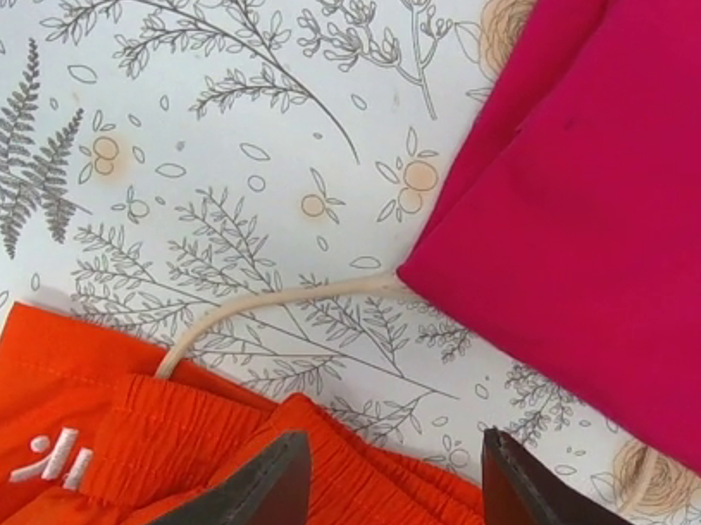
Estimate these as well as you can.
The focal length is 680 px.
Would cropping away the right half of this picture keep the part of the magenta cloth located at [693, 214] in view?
No.
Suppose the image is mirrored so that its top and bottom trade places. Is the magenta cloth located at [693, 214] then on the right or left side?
Right.
